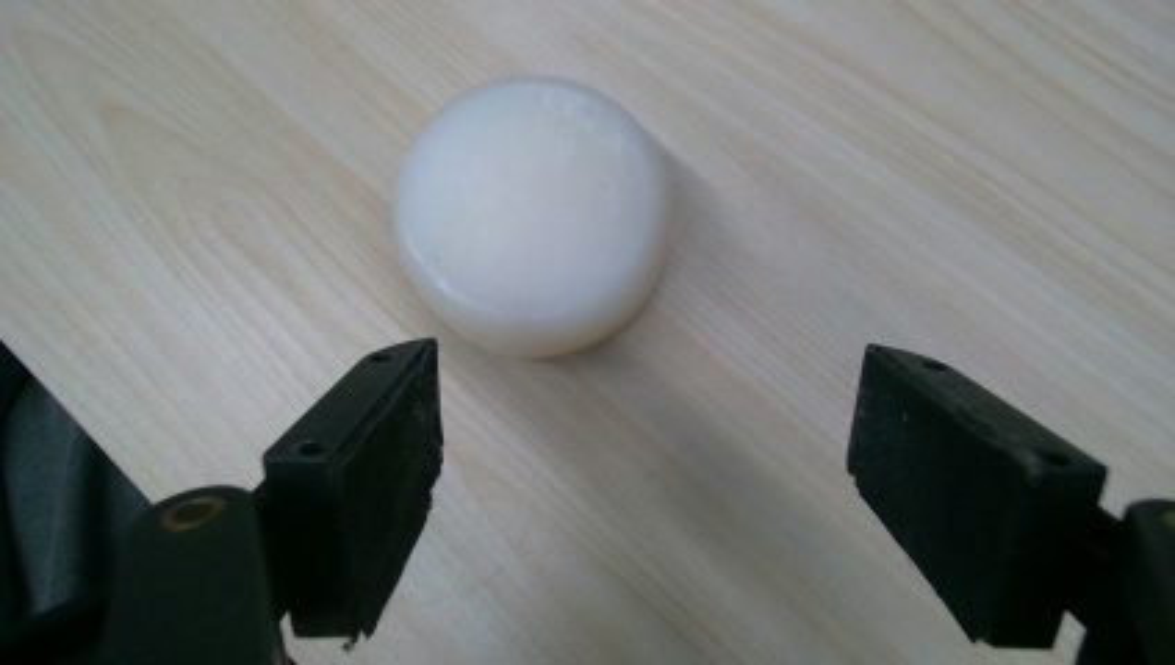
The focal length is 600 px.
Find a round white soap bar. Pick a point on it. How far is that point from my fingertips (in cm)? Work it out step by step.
Where the fingertips would meet: pixel (634, 367), depth ≈ 11.2 cm
Round white soap bar: pixel (533, 225), depth ≈ 13.3 cm
Forward = object depth - fingertip depth = 13.3 - 11.2 = 2.1 cm
Right of the fingertips ≈ -2.0 cm
Down from the fingertips ≈ -3.0 cm
Distance = √(forward² + right² + down²) = √(2.1² + (-2.0)² + (-3.0)²) = 4.2 cm
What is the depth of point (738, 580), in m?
0.153
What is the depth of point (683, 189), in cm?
16.9
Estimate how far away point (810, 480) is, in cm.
15.5
